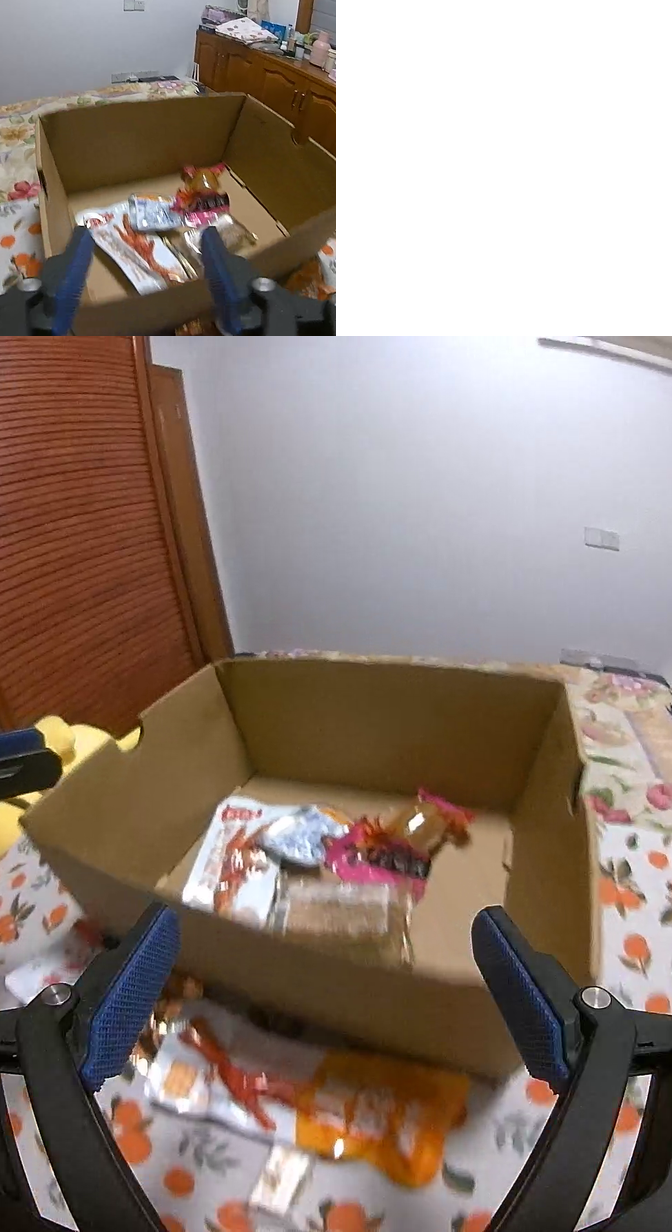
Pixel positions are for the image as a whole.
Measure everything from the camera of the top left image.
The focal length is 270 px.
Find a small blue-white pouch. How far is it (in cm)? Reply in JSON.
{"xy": [154, 212], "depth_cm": 32.6}
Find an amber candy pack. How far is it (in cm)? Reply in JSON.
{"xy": [202, 179], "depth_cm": 35.9}
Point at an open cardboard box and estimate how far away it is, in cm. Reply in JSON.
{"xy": [137, 140], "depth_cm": 36.0}
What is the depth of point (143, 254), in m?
0.275
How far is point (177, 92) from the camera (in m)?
1.397
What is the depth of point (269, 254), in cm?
17.2
